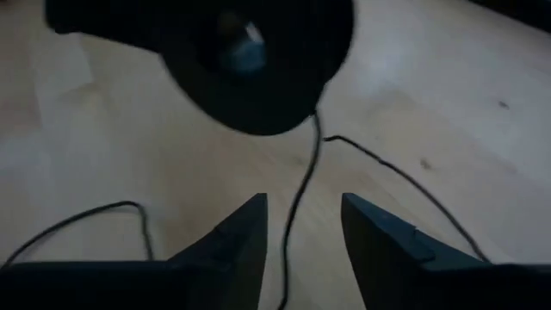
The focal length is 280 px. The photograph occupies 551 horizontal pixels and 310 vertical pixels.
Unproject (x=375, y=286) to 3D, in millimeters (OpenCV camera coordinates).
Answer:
(27, 35, 75)

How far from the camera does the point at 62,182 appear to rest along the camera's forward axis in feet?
0.553

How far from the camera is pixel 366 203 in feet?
0.310

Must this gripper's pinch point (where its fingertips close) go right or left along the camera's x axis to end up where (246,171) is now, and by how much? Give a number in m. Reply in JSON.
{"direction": "left", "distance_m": 0.028}

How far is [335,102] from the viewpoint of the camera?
18.6 cm

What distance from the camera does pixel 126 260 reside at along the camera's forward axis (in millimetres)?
138

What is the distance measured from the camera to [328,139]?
0.556ft

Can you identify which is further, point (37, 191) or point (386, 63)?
point (386, 63)

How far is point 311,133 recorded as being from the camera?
0.569 ft

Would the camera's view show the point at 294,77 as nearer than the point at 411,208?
Yes

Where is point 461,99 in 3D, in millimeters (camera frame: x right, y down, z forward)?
(118, -36, 179)

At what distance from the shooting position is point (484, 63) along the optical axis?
196 mm

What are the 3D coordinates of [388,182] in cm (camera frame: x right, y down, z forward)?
(5.9, 1.4, 14.9)

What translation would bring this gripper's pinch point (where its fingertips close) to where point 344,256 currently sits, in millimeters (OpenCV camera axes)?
(21, 28, 21)

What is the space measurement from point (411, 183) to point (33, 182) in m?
0.222

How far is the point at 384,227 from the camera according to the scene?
7.4 cm

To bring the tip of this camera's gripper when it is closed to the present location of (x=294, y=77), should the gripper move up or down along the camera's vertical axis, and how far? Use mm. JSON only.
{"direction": "up", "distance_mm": 42}

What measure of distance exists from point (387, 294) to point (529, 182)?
128 millimetres

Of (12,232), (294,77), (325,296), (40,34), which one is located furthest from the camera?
(40,34)

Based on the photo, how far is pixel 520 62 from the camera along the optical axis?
7.63 inches

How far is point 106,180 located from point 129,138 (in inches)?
1.26

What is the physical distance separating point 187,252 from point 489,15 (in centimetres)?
29.1

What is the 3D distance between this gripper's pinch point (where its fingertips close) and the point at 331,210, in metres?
0.040

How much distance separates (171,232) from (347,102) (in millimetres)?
132

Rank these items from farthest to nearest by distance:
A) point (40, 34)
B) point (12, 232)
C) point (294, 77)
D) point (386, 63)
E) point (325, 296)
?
point (40, 34) → point (386, 63) → point (12, 232) → point (325, 296) → point (294, 77)

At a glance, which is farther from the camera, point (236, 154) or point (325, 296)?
point (236, 154)

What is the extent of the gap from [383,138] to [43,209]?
202 millimetres
